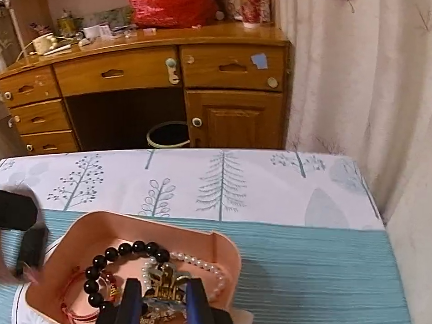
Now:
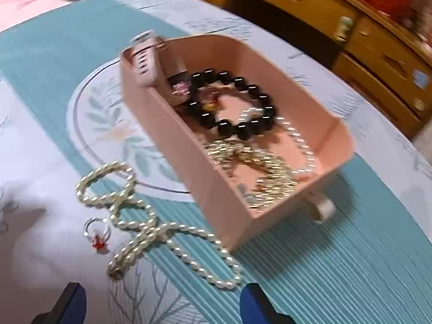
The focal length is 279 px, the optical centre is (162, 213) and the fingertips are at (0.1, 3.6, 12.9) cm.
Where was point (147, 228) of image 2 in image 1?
out of view
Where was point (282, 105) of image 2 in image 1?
[167, 243]
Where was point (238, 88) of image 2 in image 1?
[125, 254]
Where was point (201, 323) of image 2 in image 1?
out of view
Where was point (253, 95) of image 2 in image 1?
[140, 250]
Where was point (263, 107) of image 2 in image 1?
[155, 255]
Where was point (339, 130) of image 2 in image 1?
[220, 240]
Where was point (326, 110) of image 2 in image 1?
[200, 231]
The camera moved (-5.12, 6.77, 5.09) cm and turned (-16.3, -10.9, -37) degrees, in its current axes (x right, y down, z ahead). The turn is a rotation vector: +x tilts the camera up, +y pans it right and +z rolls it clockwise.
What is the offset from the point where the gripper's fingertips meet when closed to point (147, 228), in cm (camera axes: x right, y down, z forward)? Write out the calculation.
Same point in image 1: out of view, so can't triangulate
Depth by eye ≈ 17.4 cm
Right of the camera = (x - centre x) × depth / focal length = (147 - 162) × 17.4 / 279 = -0.9 cm
Down from the camera = (y - centre y) × depth / focal length = (228 - 213) × 17.4 / 279 = 0.9 cm
From the fingertips = (right, down, depth) - fingertips = (-0.9, 0.9, 17.4) - (0.1, 3.6, 12.9) = (-1.0, -2.7, 4.5) cm
Between the fingers? no
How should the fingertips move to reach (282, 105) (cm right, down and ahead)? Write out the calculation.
Same point in image 1: (167, 243)
Lens distortion: too large to triangulate
Depth by eye ≈ 22.8 cm
Right of the camera ≈ 11.1 cm
Down from the camera ≈ -10.1 cm
From the fingertips = (right, down, depth) - fingertips = (11.1, -10.1, 22.8) - (0.1, 3.6, 12.9) = (11.0, -13.7, 9.9) cm
Between the fingers? no
